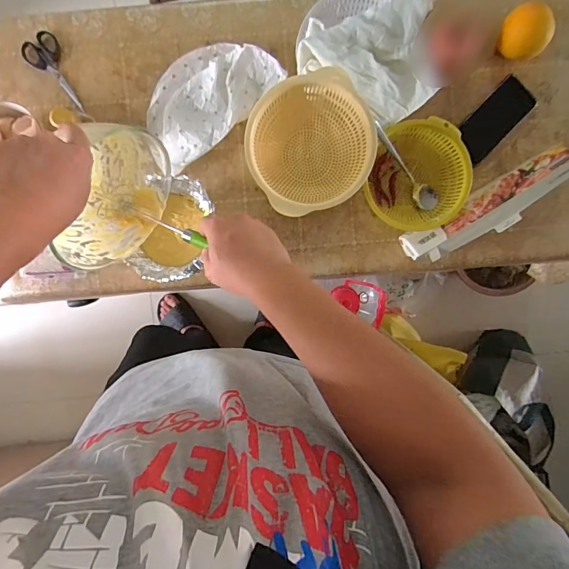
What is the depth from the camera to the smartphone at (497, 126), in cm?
71.2
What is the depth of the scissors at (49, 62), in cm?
70.0
